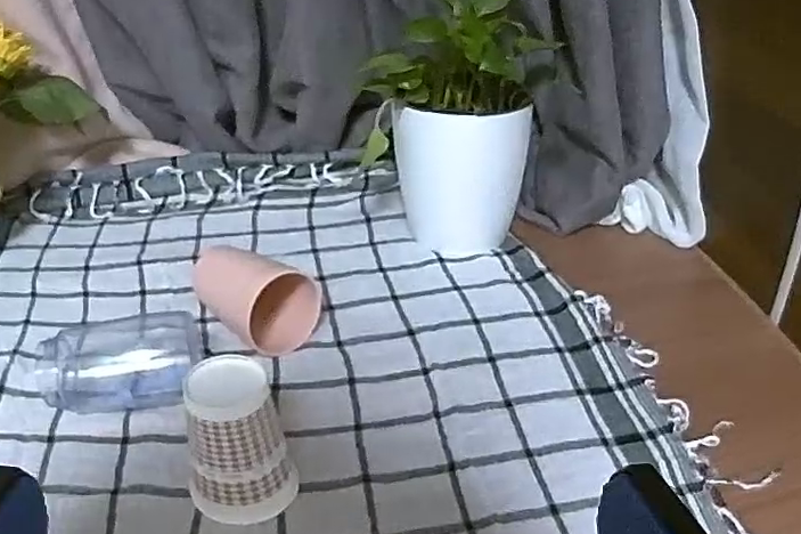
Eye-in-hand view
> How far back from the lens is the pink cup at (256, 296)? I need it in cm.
54.0 centimetres
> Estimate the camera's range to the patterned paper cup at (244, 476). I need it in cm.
41.2 centimetres
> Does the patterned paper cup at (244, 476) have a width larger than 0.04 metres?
Yes
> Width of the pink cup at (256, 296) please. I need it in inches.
2.6 inches
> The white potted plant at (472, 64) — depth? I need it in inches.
24.4 inches
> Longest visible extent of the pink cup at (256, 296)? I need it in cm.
11.8 centimetres
